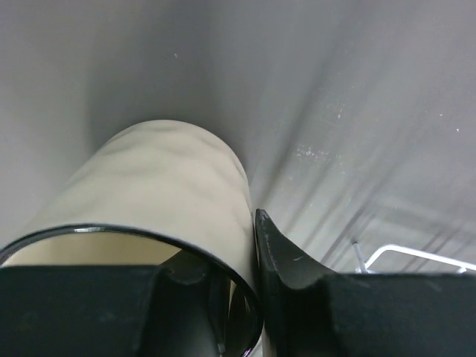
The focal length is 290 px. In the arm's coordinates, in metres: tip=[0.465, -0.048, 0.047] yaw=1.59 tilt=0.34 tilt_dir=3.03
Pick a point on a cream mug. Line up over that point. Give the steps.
Cream mug: pixel (163, 186)
Spot straight below the gripper: (243, 216)
Gap right in the image ≈ -0.026 m
Gap up in the image ≈ 0.043 m
Image right, in the arm's axes = (cos(yaw), sin(yaw)) = (cos(1.59), sin(1.59)) = (-0.019, 1.000)
Image up, in the arm's axes = (-sin(yaw), cos(yaw)) = (-1.000, -0.019)
Move = gap right × image right + gap up × image up = -0.026 × (-0.019, 1.000) + 0.043 × (-1.000, -0.019) = (-0.043, -0.027) m
Target = tip + move = (0.465, -0.048) + (-0.043, -0.027) = (0.422, -0.075) m
Distance to move = √((-0.043)² + (-0.027)²) = 0.051 m
Lined up before the move (within 0.02 m)? 0.051 ≥ 0.02, so no
